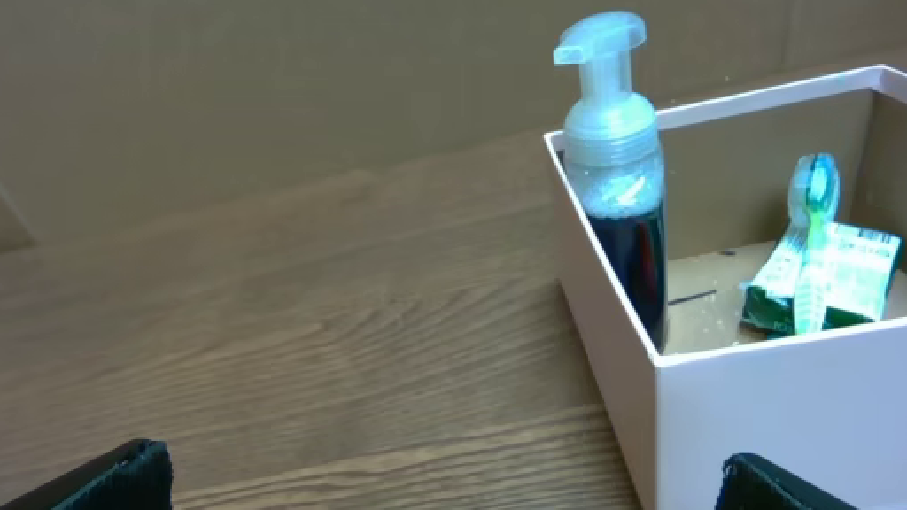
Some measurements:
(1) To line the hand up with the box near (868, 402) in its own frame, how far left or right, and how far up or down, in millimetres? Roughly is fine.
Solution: right: 135, down: 44
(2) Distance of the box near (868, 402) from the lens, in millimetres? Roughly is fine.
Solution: 179
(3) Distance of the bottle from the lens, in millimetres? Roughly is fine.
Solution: 256
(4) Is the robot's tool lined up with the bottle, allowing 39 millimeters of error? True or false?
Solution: False
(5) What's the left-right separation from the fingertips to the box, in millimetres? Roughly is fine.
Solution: right: 135
